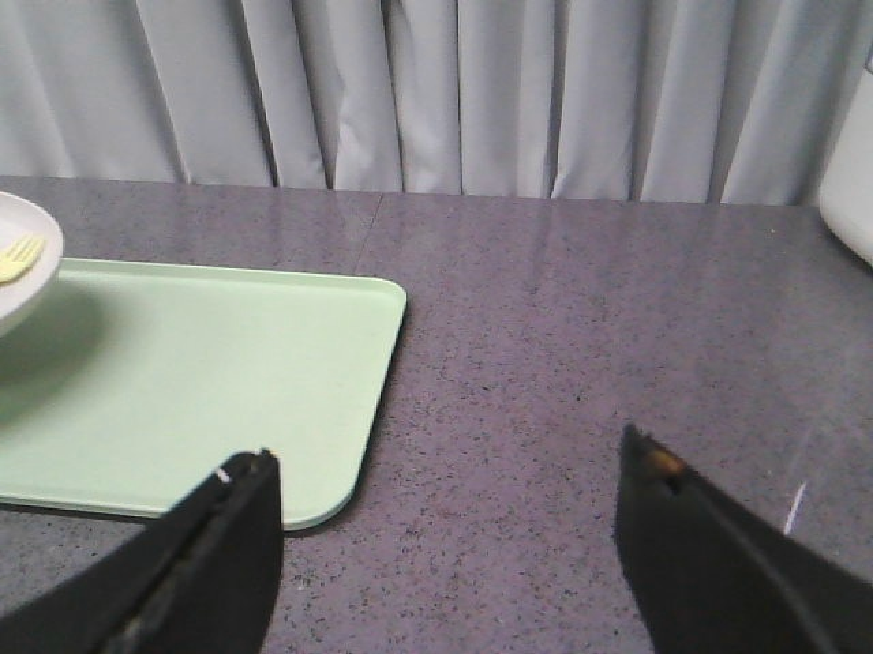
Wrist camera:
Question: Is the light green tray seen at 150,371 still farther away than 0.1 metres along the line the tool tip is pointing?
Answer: Yes

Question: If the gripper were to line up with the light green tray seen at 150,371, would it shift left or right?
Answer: That's left.

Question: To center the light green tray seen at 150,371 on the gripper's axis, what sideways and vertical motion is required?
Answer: Go 0.205 metres left and 0.137 metres down.

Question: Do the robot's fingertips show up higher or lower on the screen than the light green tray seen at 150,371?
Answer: The robot's fingertips are lower in the shot.

